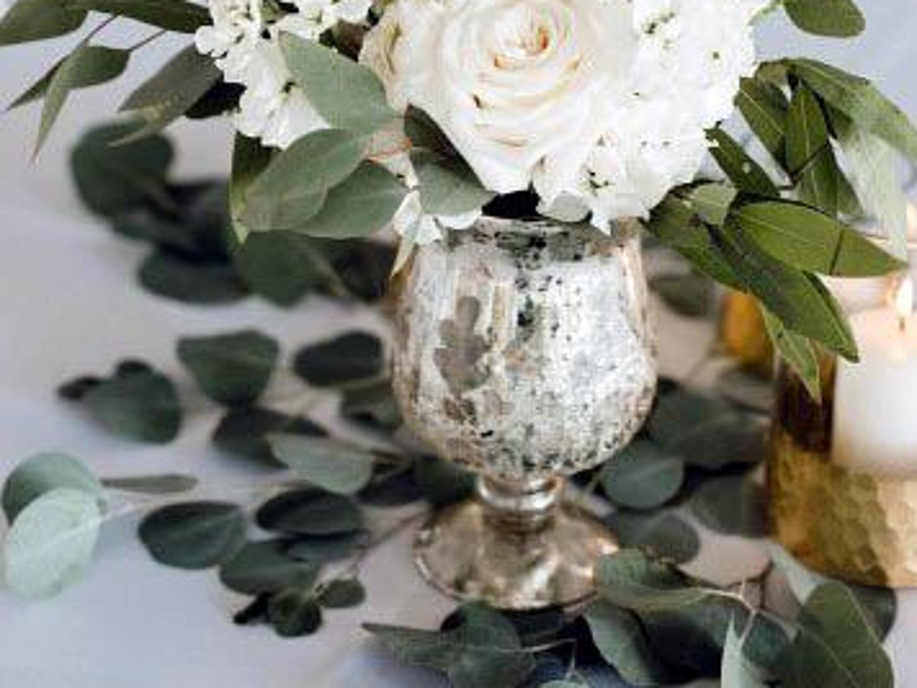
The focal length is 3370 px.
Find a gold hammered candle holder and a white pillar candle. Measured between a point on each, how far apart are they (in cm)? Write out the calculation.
Gold hammered candle holder: at (882, 506), depth ≈ 138.2 cm
White pillar candle: at (897, 390), depth ≈ 139.0 cm
Difference across the image ≈ 4.7 cm
Depth difference = 139.0 − 138.2 = 0.8 cm
Distance = √(difference across the image² + depth difference²) = √(4.7² + 0.8²) = 4.8 cm
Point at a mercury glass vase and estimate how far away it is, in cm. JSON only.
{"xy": [521, 398], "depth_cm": 133.6}
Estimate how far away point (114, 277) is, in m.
1.632
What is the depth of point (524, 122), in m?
1.231
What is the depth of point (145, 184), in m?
1.683
